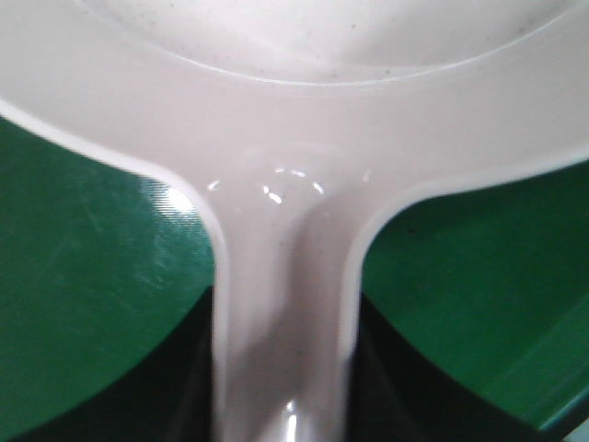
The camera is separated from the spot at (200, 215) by 0.103 m.
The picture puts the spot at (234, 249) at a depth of 0.101 m.
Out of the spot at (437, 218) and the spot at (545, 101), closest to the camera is the spot at (545, 101).
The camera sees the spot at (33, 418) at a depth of 0.251 m.
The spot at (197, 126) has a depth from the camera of 0.119 m.
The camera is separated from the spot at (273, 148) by 0.120 m.
